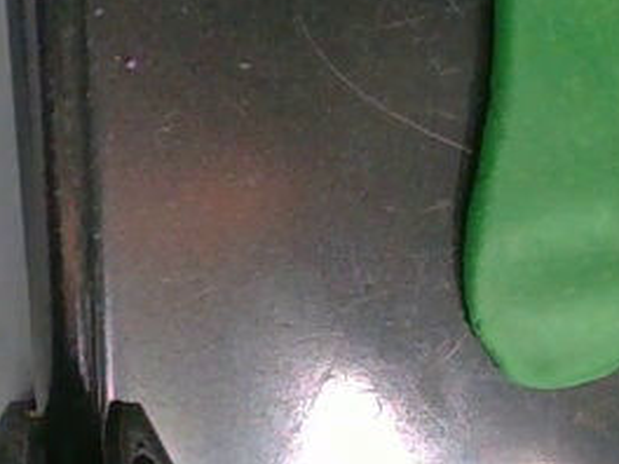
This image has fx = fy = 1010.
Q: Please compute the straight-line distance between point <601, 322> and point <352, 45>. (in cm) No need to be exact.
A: 8
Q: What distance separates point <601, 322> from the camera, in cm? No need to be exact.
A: 20
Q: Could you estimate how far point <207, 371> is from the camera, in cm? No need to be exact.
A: 16
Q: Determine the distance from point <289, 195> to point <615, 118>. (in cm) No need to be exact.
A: 6
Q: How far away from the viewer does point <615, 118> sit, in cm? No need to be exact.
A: 17
